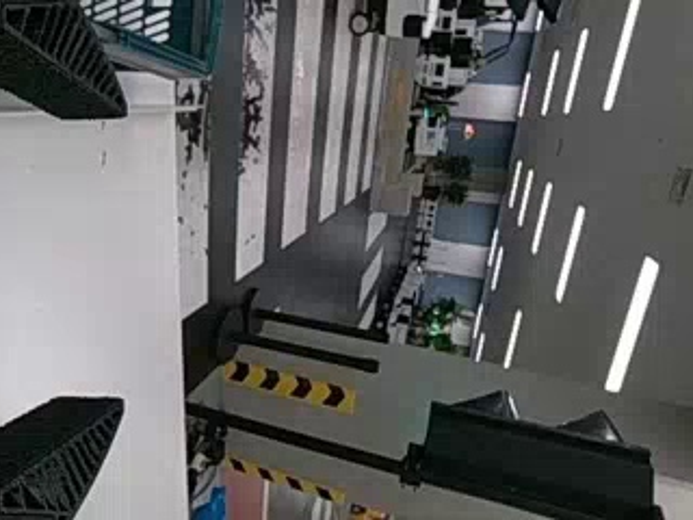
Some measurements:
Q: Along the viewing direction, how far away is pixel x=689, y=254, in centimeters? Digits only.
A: 334.4
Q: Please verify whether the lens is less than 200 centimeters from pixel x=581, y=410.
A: no
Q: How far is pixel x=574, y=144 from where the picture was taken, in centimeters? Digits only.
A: 705.4
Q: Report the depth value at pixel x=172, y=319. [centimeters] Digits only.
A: 67.9
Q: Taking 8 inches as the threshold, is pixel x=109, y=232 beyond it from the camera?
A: yes
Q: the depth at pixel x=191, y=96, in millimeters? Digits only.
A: 1934
